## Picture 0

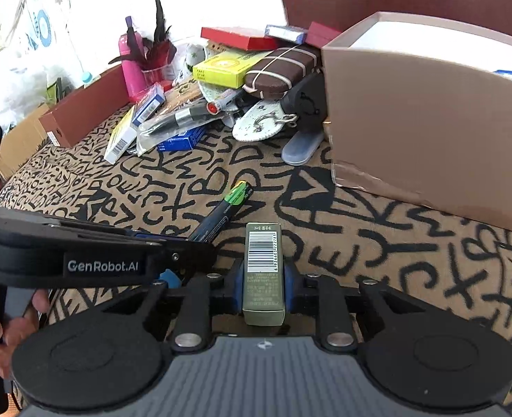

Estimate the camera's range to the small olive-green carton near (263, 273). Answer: About 0.121 m.
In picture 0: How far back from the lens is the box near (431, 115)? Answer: About 0.120 m.
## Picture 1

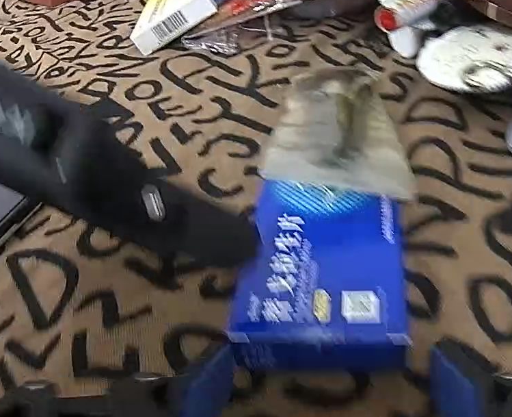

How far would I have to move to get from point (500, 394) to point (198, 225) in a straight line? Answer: About 0.082 m.
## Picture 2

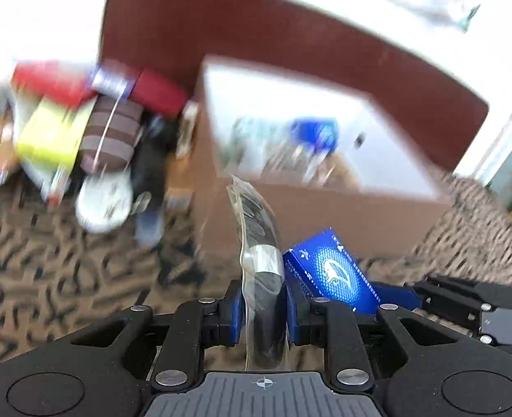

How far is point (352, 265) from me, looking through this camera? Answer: About 0.198 m.
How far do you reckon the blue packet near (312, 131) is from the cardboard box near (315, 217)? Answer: About 0.225 m.
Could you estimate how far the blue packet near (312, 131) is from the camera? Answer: About 0.476 m.
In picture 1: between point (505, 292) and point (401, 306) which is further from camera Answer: Point (505, 292).
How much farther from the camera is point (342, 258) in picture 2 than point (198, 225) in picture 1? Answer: 0.067 m.
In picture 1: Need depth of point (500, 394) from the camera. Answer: About 0.083 m.
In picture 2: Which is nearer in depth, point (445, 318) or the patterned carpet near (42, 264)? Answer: Point (445, 318).
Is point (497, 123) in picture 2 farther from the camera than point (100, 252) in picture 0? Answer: Yes.
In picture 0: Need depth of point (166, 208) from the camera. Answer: About 0.248 m.
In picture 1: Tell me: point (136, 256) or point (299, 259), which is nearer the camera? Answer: Point (299, 259).
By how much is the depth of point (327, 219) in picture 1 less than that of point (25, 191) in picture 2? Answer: 0.111 m.
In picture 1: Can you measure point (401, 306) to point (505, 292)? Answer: About 0.053 m.
